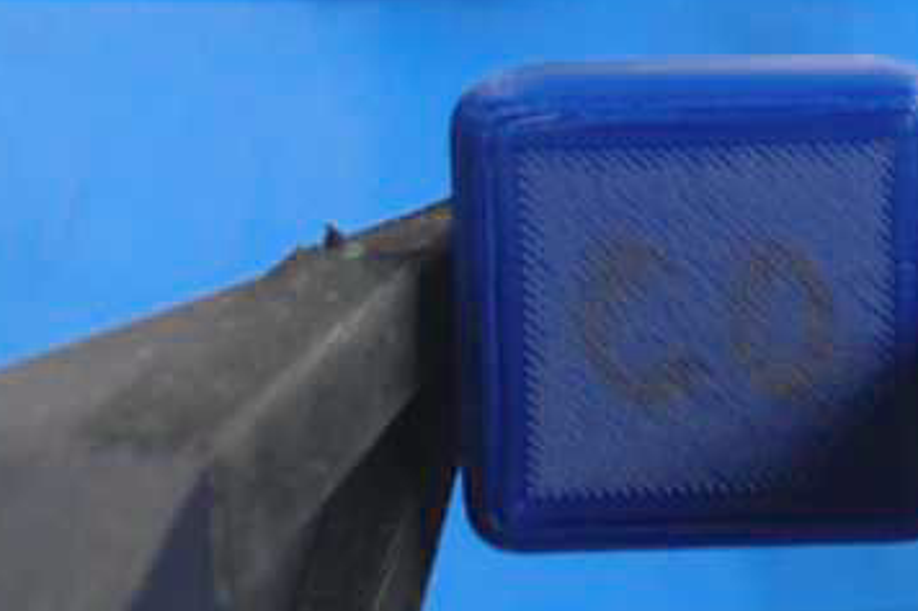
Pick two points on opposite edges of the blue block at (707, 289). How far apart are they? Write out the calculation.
Physical size ≈ 4.1 cm
Edge pixels: (701, 60), (714, 542)
Size in pixels = √((714 - 701)² + (542 - 60)²) = 482 px
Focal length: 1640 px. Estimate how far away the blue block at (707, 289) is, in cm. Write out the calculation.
Depth = focal length × physical size / size in pixels = 1640 × 4.1 / 482 = 14.0 cm
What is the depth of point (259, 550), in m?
0.107
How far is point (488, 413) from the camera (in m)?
0.138
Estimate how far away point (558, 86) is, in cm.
13.7
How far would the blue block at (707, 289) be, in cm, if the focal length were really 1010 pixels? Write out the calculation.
Depth = focal length × physical size / size in pixels = 1010 × 4.1 / 482 = 8.6 cm
